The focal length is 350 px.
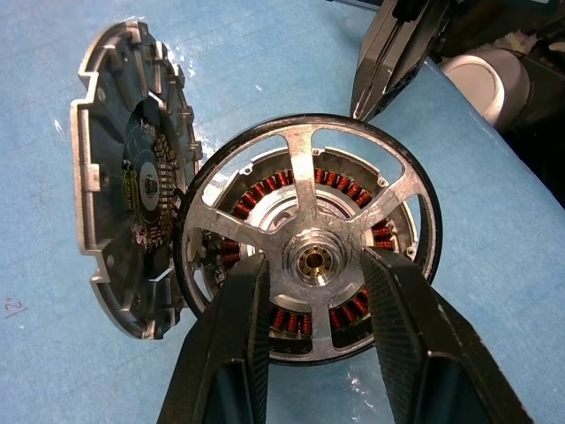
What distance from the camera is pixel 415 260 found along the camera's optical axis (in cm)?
11.1

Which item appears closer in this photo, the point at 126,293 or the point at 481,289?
the point at 126,293

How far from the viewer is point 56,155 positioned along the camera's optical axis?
0.204 meters

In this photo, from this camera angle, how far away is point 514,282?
0.181 m

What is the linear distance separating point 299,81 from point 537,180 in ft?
0.497

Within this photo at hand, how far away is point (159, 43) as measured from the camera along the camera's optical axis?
0.101 m

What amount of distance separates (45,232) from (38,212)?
13mm

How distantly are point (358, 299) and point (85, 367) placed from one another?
142 mm

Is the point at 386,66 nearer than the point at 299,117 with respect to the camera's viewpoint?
No

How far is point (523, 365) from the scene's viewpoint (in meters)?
0.169

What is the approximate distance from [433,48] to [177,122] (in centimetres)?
12.9

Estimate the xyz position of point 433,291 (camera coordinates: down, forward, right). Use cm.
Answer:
(1.6, 7.2, 3.1)

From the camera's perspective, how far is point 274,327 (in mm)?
110

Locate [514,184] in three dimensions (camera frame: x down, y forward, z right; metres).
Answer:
(-0.018, 0.197, 0.132)

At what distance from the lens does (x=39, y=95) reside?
218 millimetres

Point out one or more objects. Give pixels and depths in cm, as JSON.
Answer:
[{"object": "rotor", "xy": [309, 257], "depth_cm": 10.1}, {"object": "lid", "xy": [128, 186], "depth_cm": 9.1}]

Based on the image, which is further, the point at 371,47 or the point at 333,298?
the point at 371,47

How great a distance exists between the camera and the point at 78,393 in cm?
16.5
